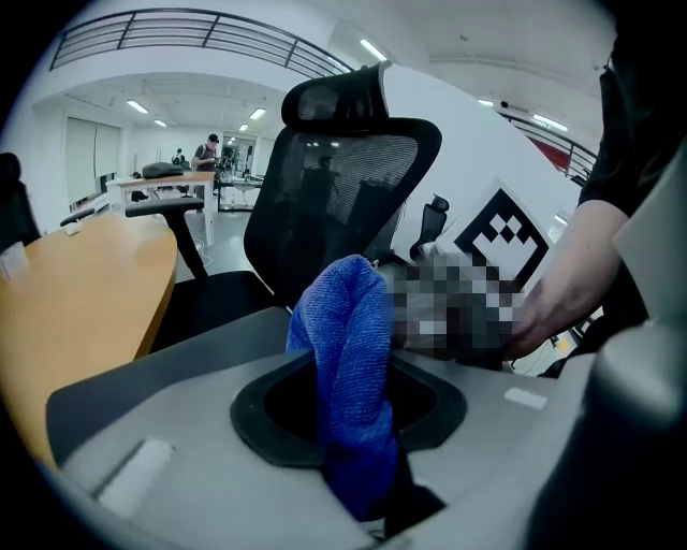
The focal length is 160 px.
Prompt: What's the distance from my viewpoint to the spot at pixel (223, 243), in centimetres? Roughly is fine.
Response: 165 centimeters

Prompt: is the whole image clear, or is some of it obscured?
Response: partly pixelated, with dark rounded corners

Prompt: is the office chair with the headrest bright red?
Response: no, that chair is black.

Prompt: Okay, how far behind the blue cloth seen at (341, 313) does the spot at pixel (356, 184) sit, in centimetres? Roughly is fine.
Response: 22 centimeters

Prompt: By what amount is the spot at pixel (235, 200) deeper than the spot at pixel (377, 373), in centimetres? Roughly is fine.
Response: 270 centimeters

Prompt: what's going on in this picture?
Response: a fisheye view of an office-like room with desks, a mesh chair and a person's arm reaching in near some folded fabric, part of it pixelated.

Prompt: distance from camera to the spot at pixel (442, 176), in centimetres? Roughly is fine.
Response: 181 centimeters

